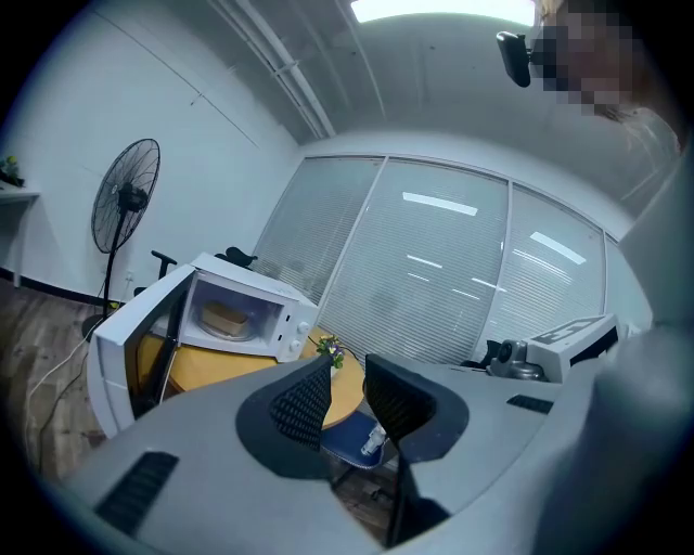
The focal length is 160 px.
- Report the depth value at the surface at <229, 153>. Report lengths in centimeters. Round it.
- Roughly 119 cm.
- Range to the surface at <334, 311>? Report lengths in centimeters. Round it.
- Roughly 118 cm.
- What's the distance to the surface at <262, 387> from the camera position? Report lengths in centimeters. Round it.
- Roughly 6 cm.
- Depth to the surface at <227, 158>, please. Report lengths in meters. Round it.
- Roughly 1.19 m.
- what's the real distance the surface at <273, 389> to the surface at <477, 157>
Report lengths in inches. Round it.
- Roughly 71 in.
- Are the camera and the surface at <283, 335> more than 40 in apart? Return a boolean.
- False
